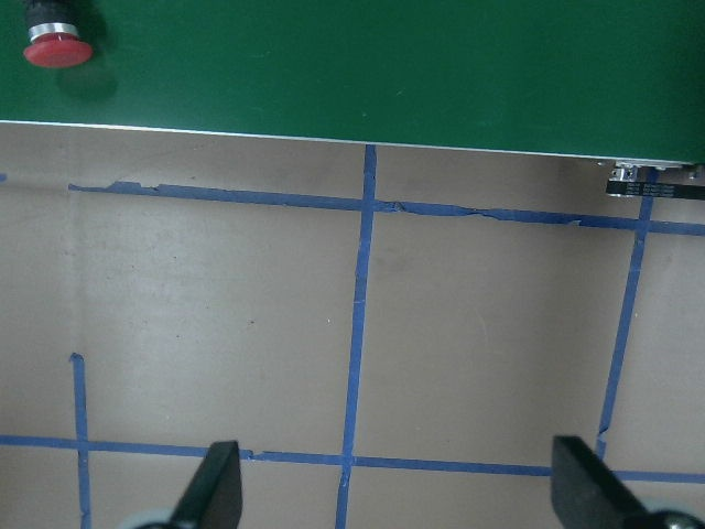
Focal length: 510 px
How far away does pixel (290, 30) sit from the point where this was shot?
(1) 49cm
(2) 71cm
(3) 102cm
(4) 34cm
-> (4) 34cm
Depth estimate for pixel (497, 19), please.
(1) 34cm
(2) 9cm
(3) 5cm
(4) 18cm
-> (1) 34cm
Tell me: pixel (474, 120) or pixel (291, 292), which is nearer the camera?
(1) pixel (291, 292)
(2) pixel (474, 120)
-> (2) pixel (474, 120)
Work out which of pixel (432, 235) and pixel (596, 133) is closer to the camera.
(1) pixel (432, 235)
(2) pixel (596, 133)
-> (2) pixel (596, 133)
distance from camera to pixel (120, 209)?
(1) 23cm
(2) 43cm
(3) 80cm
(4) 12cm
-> (2) 43cm
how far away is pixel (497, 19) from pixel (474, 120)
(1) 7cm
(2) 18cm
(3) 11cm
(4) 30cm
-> (1) 7cm
